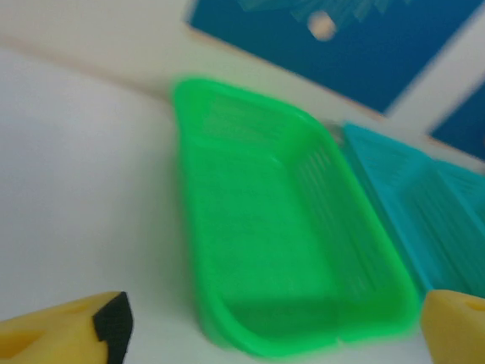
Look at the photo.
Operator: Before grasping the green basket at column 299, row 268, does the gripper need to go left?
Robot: no
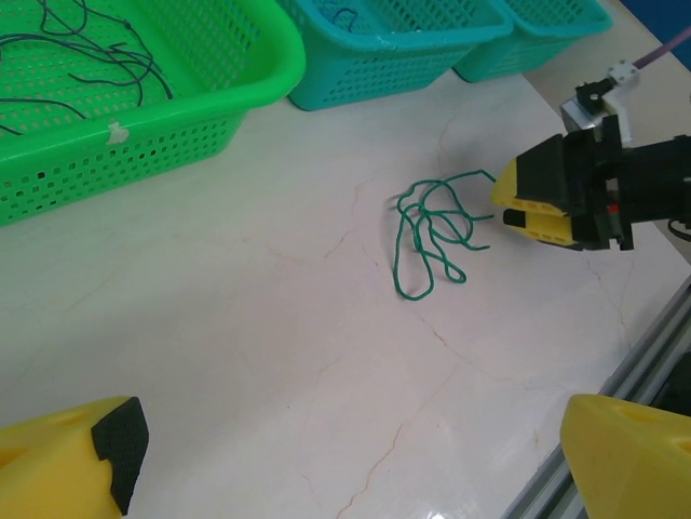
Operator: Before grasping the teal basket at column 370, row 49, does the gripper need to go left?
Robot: no
